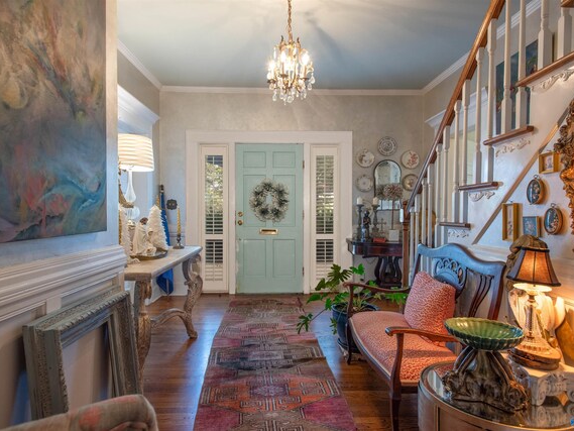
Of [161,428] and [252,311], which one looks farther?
[252,311]

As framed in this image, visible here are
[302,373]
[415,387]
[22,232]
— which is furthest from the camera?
[302,373]

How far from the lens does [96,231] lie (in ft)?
5.09

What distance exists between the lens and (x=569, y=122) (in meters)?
1.41

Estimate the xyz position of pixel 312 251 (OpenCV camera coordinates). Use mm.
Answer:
(353, 510, 4963)

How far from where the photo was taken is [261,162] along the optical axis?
16.0ft

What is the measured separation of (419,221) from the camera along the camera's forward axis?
10.5 feet

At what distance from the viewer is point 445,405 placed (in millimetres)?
1229

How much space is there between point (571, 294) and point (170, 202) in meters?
4.33

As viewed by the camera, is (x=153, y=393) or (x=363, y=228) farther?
(x=363, y=228)

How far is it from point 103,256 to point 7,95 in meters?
0.81

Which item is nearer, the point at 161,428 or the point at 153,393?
the point at 161,428

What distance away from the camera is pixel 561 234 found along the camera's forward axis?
4.85 feet

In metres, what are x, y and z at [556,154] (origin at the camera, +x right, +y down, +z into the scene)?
(1.14, -0.26, 1.49)

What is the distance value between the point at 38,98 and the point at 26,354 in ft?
2.67

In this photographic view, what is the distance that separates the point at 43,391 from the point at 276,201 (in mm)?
3909

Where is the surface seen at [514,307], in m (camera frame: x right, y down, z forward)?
(0.99, 0.40, 1.54)

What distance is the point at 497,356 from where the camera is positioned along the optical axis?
1.24m

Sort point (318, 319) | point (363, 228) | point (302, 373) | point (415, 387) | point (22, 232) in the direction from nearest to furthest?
1. point (22, 232)
2. point (415, 387)
3. point (302, 373)
4. point (318, 319)
5. point (363, 228)

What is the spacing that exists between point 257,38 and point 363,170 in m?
2.27

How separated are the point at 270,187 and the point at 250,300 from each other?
1541mm

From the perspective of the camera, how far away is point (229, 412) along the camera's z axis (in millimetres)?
2099

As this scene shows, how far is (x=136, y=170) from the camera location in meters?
2.89
